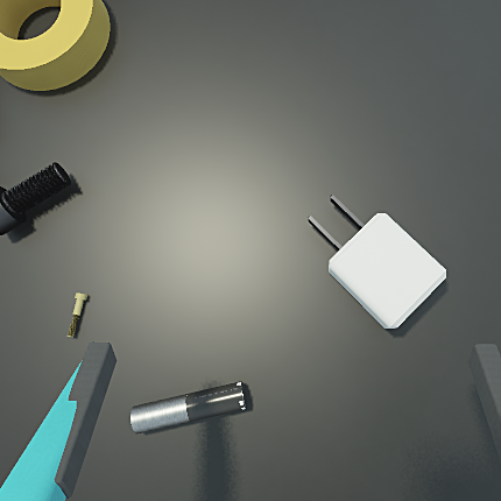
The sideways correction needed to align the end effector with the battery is 3.9 cm left.
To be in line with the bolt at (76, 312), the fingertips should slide 9.0 cm left.
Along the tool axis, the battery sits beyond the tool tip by 1.9 cm.
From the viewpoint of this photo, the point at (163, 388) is 20.0 cm away.
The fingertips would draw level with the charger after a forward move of 5.3 cm.
